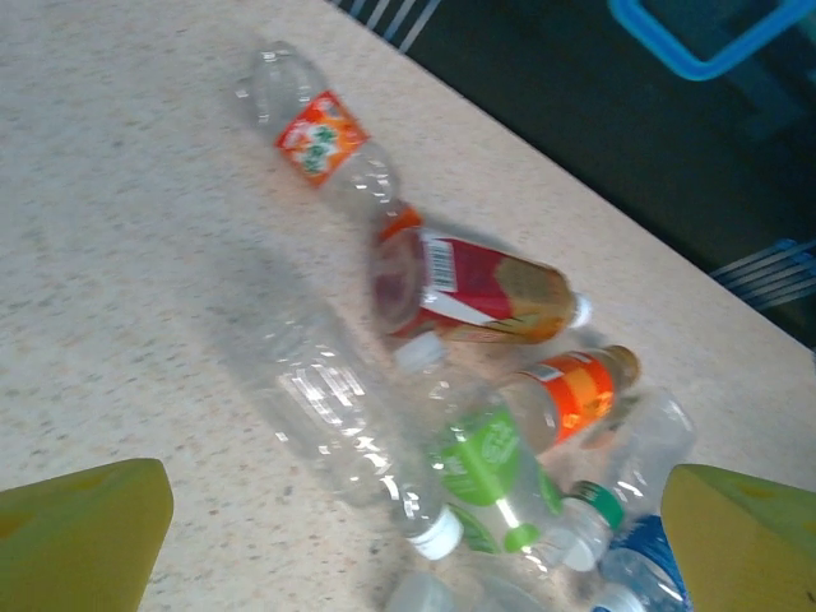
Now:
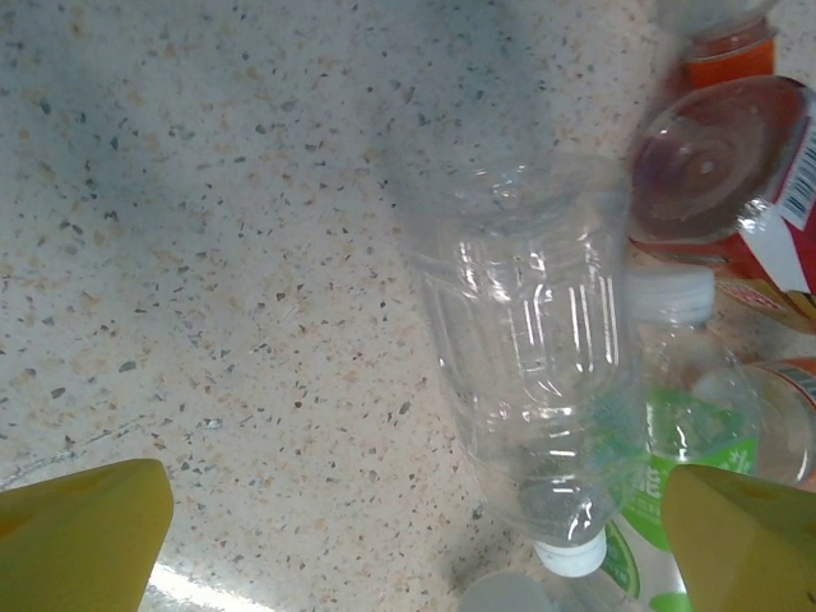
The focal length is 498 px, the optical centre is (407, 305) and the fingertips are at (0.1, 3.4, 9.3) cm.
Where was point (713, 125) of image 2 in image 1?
[394, 258]
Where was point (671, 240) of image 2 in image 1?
[401, 324]
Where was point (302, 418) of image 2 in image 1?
[219, 521]
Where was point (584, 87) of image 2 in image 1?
[324, 267]
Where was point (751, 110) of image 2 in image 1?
[402, 245]
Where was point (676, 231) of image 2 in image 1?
[401, 319]
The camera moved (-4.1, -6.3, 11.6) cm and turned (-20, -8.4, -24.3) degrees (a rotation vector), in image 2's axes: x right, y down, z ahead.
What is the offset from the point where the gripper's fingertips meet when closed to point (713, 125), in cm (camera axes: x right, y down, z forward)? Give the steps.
Match in image 1: (394, 258)
Lens distortion: small
Corrected for the turn = (394, 258) rotated by (20, 8.4, 24.3) degrees = (531, 88)
Parallax in x = 531 - 713 = -182 px
Pixels from centre = 531 - 407 = 124 px
Depth = (focal length * move right - pixels from centre * move ahead) / parallax = (498 * (-4.1) - 124 * 11.6) / (-182) = (-2041.8 - 1438.4) / (-182) = -3480.2 / (-182) = 19.1 cm
Right of the camera ≈ 11.9 cm
Down from the camera ≈ -7.0 cm
Offset = (right, down, depth) - fingertips = (11.9, -7.0, 19.1) - (0.1, 3.4, 9.3) = (11.8, -10.4, 9.8) cm
Between the fingers? no
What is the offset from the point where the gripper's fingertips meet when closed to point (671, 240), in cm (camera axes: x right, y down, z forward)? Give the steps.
Match in image 1: (401, 324)
Lens distortion: small
Corrected for the turn = (401, 324) rotated by (20, 8.4, 24.3) degrees = (505, 161)
Parallax in x = 505 - 671 = -166 px
Pixels from centre = 505 - 407 = 98 px
Depth = (focal length * move right - pixels from centre * move ahead) / parallax = (498 * (-4.1) - 98 * 11.6) / (-166) = (-2041.8 - 1136.8) / (-166) = -3178.6 / (-166) = 19.1 cm
Right of the camera = (x - centre x) * depth / focal length = (671 - 407) * 19.1 / 498 = 10.1 cm
Down from the camera = (y - centre y) * depth / focal length = (240 - 305) * 19.1 / 498 = -2.5 cm
Offset = (right, down, depth) - fingertips = (10.1, -2.5, 19.1) - (0.1, 3.4, 9.3) = (10.0, -5.9, 9.8) cm
Between the fingers? no
